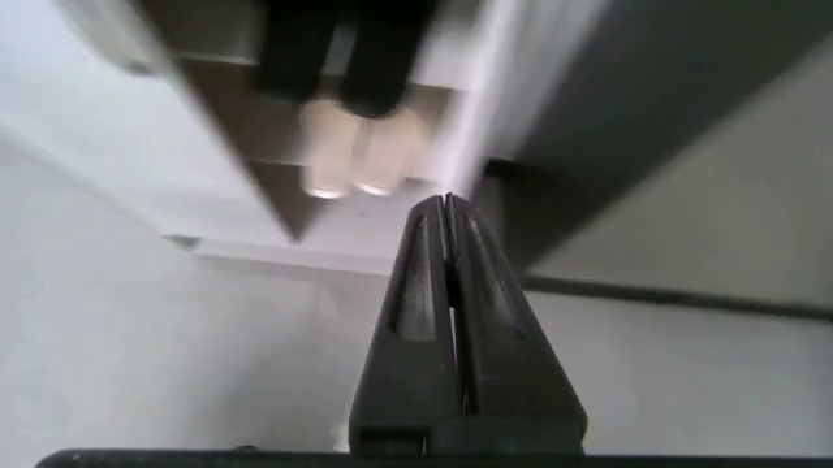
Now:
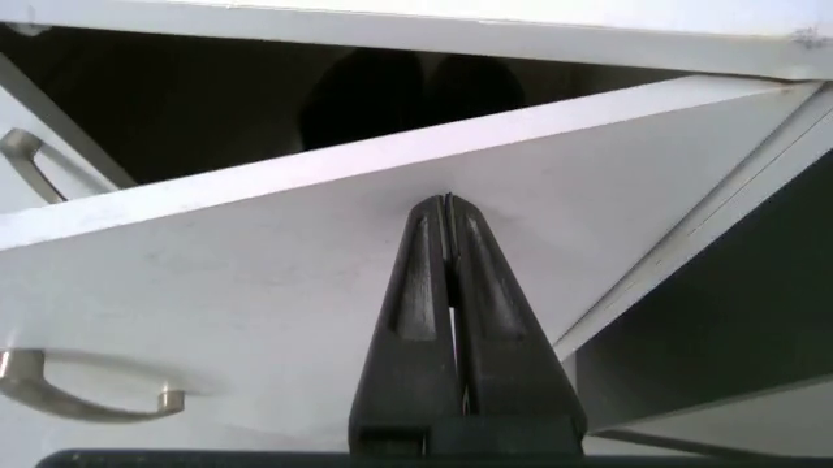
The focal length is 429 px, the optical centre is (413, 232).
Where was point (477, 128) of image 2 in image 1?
out of view
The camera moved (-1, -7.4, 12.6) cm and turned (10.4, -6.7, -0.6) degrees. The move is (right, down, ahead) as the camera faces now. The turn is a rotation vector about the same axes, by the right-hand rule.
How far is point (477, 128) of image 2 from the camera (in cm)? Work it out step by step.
In image 1: out of view, so can't triangulate
Estimated depth ≈ 14.2 cm
